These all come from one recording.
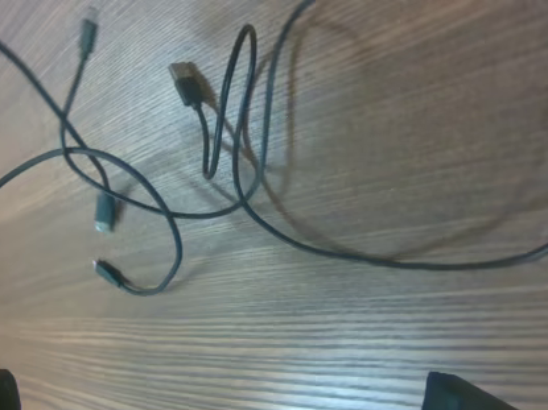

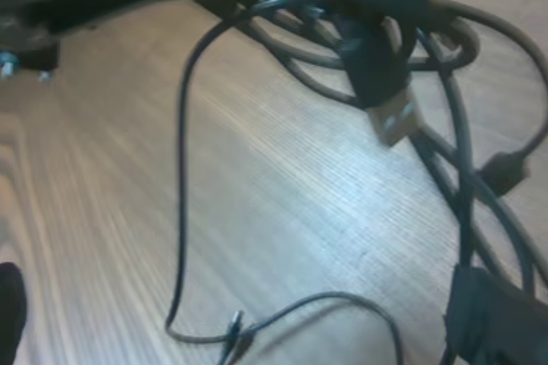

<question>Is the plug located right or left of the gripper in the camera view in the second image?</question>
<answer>Right.</answer>
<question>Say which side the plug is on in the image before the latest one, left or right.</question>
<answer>Left.</answer>
